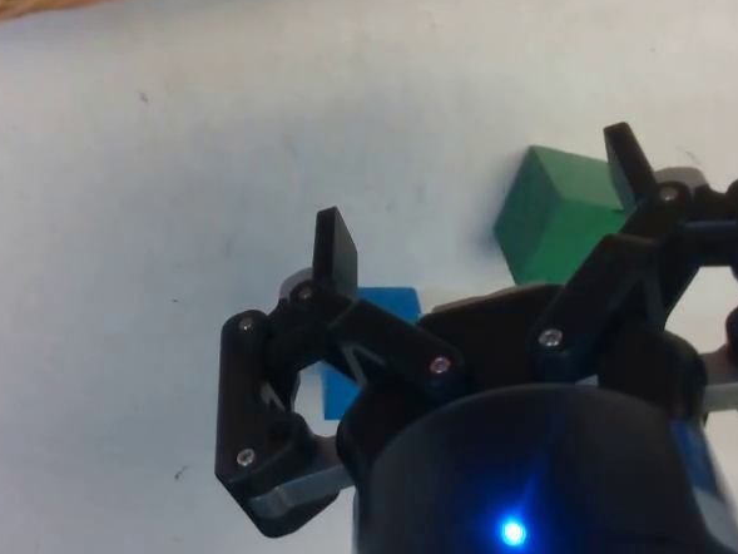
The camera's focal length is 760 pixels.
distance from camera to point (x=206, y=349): 42 cm
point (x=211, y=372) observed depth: 43 cm
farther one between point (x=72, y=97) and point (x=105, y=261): point (x=105, y=261)
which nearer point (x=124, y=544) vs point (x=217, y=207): point (x=217, y=207)
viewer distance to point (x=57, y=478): 47 cm
